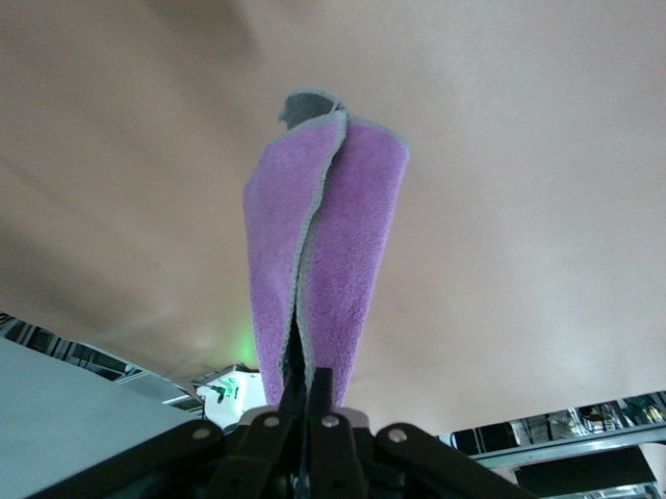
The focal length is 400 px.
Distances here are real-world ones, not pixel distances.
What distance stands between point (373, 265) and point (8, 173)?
0.506 meters

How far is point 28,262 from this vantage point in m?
0.600

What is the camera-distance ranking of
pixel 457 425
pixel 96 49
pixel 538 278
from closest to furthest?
pixel 96 49
pixel 538 278
pixel 457 425

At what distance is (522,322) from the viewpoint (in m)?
0.801

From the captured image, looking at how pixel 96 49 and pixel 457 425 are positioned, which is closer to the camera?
pixel 96 49

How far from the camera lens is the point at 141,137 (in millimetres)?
452

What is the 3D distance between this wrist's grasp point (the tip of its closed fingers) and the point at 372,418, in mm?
1105

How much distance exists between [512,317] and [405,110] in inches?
20.29

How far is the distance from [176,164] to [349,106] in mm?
217

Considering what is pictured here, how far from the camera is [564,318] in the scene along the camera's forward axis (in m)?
0.795

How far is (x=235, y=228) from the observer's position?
56.7 cm

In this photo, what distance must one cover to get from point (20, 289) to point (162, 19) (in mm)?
529

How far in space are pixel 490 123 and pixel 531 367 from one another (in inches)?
28.29

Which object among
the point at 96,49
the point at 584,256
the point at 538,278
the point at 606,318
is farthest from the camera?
the point at 606,318

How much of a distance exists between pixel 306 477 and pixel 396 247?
0.506m

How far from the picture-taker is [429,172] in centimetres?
50.8

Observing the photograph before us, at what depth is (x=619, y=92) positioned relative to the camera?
0.436 m

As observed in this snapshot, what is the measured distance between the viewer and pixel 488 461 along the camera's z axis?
1.609m

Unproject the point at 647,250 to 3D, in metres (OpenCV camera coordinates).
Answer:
(0.502, -0.006, 0.644)

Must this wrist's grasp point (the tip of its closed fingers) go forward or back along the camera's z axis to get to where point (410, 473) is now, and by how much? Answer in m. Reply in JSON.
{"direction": "back", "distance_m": 0.063}

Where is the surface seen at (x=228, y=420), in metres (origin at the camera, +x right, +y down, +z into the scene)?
(-0.257, 0.397, 0.955)

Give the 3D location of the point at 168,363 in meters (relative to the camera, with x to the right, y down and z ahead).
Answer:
(-0.360, 0.235, 0.860)

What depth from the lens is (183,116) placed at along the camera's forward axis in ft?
1.426

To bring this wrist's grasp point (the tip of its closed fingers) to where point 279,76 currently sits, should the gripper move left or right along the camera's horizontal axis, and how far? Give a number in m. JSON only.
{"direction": "left", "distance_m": 0.047}

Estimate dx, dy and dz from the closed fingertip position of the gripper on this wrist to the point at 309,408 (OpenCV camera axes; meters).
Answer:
(0.002, -0.012, -0.033)

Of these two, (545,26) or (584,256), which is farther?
(584,256)

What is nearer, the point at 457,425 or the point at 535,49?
the point at 535,49
